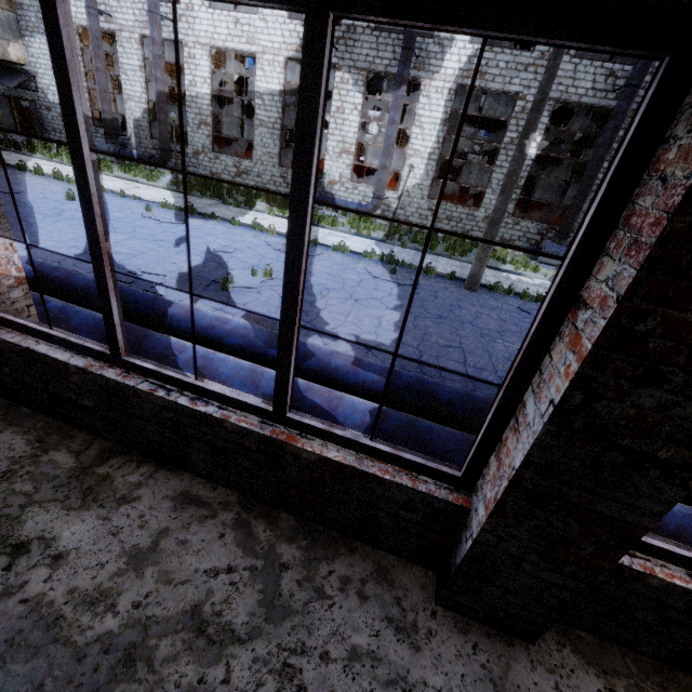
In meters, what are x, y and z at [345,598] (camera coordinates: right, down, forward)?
(0.00, 1.56, 2.14)

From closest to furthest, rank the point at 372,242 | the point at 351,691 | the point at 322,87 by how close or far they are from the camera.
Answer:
the point at 322,87
the point at 351,691
the point at 372,242

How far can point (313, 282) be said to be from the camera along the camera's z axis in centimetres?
1006

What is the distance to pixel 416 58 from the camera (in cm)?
1648

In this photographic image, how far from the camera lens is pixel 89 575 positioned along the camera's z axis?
6.61 feet

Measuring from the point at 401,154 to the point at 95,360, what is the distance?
37.9m

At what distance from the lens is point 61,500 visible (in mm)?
2357

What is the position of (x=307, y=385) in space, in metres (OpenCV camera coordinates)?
(-0.42, 0.43, 3.77)

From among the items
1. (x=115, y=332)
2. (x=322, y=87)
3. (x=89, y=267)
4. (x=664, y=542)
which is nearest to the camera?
(x=322, y=87)

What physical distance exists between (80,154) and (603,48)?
2389 mm

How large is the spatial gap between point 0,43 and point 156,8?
11.3 metres

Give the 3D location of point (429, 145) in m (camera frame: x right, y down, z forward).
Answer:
(4.33, -10.36, 17.88)

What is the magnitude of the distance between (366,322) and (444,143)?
3147cm

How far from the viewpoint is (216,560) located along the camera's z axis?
2.20 metres

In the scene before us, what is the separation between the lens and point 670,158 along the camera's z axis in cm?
111

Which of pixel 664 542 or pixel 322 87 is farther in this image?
pixel 664 542

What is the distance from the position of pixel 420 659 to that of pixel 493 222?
11.3 meters

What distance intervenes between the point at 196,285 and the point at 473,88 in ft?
54.5

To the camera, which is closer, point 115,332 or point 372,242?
point 115,332

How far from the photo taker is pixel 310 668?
1827mm

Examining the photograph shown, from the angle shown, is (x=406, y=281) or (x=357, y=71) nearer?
(x=406, y=281)

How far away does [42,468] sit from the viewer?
99.5 inches

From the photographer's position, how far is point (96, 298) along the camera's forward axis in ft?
16.1
